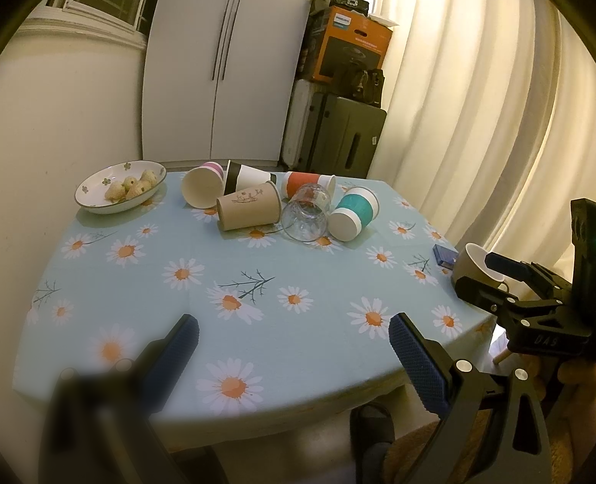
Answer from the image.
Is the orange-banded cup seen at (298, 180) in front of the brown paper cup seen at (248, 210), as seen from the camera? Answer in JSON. {"result": false}
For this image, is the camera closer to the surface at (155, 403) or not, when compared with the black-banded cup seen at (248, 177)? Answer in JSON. {"result": true}
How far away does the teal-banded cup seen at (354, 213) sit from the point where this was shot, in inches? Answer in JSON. {"result_in": 14.3}
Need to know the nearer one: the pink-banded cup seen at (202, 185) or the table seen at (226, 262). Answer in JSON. {"result": "table"}
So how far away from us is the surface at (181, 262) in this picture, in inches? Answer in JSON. {"result_in": 11.1}
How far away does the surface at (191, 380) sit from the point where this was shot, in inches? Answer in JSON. {"result_in": 6.8}
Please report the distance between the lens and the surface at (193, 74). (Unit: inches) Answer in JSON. {"result_in": 43.1}
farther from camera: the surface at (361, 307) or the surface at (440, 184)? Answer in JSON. {"result": "surface at (440, 184)"}
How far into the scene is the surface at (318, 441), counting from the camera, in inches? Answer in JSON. {"result_in": 17.1}
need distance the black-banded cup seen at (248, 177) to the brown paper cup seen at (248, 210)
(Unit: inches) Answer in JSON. {"result_in": 3.5}
